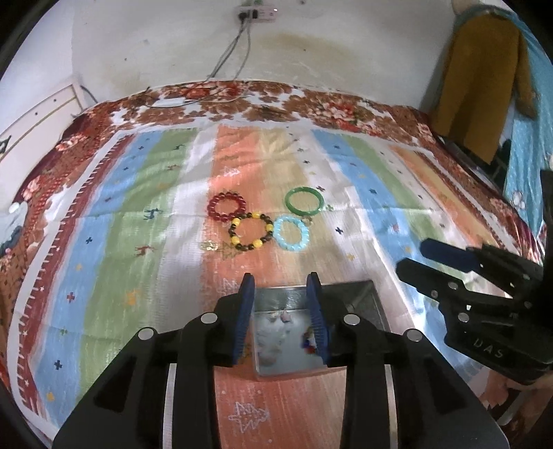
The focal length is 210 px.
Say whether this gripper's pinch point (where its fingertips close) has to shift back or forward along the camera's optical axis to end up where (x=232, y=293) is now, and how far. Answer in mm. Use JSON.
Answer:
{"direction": "forward", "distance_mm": 140}

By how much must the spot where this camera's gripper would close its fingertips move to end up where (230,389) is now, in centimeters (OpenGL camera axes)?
(-5.5, -14.3, -4.9)

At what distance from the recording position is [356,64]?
0.81 meters

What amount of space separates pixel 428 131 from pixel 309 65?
73.6 cm

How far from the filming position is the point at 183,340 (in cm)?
6.2

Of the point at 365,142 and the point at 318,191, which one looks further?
the point at 365,142

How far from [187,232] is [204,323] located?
0.930ft

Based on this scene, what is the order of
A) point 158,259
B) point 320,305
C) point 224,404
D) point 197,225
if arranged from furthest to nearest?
point 197,225 > point 158,259 > point 224,404 > point 320,305

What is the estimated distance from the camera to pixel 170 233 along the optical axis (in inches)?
12.41

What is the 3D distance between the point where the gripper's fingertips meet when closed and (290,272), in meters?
0.18

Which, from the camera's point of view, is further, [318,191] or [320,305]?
[318,191]

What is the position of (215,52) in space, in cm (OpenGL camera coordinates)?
(-29.7, 80.3, -69.1)

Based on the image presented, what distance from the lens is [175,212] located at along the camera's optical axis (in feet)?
1.14

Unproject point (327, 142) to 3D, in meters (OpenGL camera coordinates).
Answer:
(0.152, 0.275, -0.635)

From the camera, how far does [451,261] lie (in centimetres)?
13.3

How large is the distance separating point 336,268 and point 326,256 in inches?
1.03

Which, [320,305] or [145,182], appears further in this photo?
[145,182]

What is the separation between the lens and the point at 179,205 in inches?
14.21

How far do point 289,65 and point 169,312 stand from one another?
3.540ft

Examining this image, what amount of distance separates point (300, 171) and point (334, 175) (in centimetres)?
8.2

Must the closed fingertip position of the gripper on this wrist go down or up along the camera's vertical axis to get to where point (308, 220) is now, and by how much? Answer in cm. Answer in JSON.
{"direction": "up", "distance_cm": 4.9}

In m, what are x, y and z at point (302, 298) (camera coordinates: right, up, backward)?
(0.026, -0.083, -0.238)

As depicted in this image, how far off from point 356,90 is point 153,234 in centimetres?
117.1

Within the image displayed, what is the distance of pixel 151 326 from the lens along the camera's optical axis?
21.5cm

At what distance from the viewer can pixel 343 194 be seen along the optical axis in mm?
444

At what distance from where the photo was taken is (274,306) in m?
0.25

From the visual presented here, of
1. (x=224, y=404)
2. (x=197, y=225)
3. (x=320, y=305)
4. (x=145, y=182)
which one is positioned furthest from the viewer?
(x=145, y=182)
